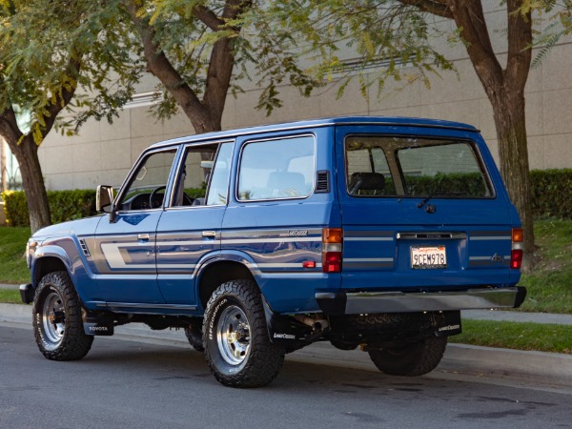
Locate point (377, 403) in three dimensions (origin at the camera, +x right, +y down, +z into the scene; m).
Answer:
(0.69, 1.43, 7.92)

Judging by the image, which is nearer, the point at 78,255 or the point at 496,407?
the point at 496,407

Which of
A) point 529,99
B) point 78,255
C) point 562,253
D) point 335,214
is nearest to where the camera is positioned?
point 335,214

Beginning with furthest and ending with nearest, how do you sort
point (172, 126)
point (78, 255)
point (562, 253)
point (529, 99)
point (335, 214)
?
point (172, 126) > point (529, 99) > point (562, 253) > point (78, 255) > point (335, 214)

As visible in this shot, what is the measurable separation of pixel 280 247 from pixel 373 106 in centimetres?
1397

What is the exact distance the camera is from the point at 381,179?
27.3 feet

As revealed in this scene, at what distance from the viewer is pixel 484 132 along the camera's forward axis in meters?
20.0

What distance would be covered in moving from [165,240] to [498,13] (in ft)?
39.7

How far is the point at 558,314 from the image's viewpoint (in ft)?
41.4

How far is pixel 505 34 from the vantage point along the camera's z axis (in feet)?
62.7

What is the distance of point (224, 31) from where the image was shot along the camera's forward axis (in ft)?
39.4

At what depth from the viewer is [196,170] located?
12.7m

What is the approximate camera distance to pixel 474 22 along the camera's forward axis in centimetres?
1473

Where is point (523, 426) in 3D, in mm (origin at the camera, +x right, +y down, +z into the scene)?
(1594, 1421, 7004)

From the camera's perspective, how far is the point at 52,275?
10.6m

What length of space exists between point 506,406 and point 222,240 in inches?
102

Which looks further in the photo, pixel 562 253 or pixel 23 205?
pixel 23 205

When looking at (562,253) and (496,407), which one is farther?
(562,253)

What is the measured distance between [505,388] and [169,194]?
3371 mm

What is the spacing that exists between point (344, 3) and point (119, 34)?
6826mm

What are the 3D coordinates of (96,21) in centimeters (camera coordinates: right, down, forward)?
(-281, -287, 1553)

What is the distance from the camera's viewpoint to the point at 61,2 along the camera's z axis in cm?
1709

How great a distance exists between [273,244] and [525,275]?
24.8 feet
